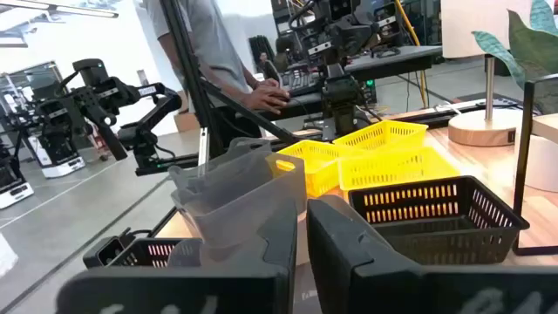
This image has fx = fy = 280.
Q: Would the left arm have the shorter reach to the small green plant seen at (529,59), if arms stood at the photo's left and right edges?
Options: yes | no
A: no
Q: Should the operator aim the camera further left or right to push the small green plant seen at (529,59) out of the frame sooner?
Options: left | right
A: left
